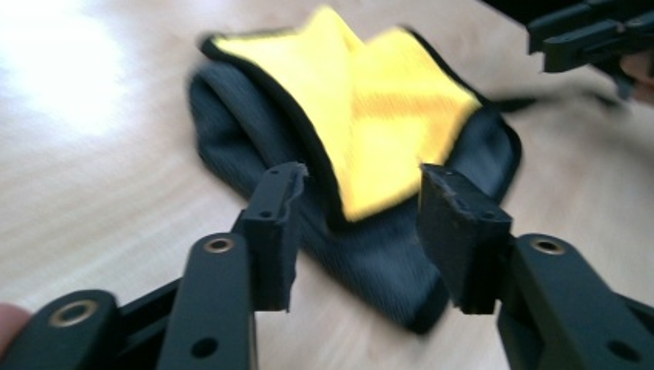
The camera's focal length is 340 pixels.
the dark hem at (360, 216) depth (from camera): 6 inches.
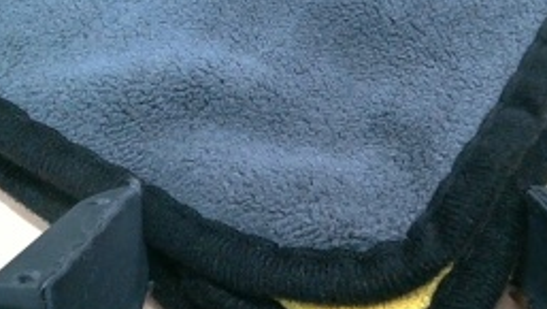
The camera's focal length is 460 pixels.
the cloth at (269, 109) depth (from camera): 5 inches.
